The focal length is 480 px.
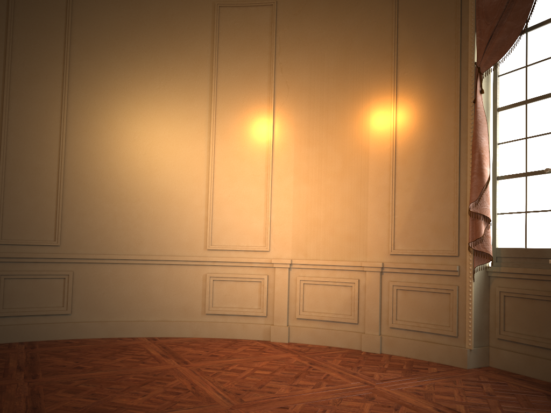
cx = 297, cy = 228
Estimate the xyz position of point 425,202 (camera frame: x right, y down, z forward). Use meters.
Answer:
(1.21, -0.25, 4.51)

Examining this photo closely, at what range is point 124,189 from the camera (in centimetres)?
522

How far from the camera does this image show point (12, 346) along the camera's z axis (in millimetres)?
4538

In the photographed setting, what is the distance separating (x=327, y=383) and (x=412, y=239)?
5.62 ft

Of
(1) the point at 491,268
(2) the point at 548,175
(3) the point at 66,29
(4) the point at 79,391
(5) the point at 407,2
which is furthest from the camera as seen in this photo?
(3) the point at 66,29

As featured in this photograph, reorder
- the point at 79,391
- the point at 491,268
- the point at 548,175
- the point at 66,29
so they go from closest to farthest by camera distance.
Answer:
the point at 79,391, the point at 548,175, the point at 491,268, the point at 66,29

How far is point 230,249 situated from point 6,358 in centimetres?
229

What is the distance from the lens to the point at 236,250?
530 centimetres

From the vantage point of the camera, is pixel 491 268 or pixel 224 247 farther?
pixel 224 247

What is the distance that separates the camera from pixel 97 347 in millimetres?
4613

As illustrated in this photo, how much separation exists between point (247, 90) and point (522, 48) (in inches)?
110

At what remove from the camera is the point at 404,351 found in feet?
14.9

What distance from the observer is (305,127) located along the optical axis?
5199 millimetres

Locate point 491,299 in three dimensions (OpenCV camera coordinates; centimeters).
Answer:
(174, 64, 429)

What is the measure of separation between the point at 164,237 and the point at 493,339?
11.4 feet

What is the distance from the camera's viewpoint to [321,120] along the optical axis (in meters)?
5.14

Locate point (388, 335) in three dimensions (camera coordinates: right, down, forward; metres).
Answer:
(0.89, 1.05, 4.67)

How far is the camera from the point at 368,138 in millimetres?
4896

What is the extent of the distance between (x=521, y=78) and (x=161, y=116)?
3.66m

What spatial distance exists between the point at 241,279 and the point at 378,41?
2891 mm

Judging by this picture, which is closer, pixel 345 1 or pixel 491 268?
pixel 491 268

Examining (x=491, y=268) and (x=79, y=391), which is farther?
(x=491, y=268)

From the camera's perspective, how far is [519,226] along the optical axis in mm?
4069
